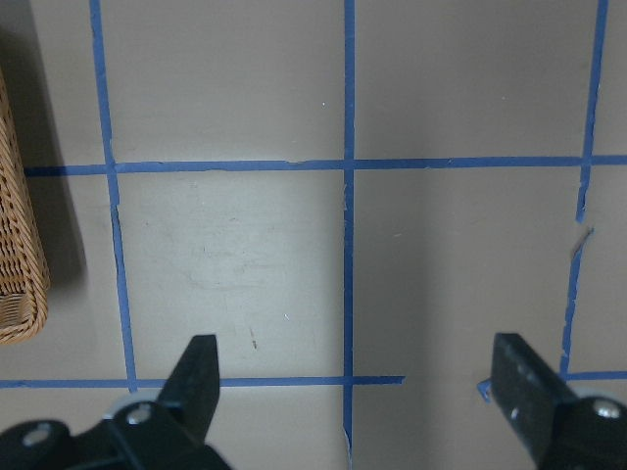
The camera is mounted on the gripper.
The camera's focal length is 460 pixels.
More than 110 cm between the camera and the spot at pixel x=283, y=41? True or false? false
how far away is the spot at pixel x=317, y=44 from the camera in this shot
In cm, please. 43.0 cm
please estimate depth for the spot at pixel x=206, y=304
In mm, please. 485 mm
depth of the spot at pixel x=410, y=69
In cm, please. 43.5 cm
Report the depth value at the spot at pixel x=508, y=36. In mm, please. 429 mm
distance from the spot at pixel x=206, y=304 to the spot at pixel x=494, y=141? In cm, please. 33.7 cm
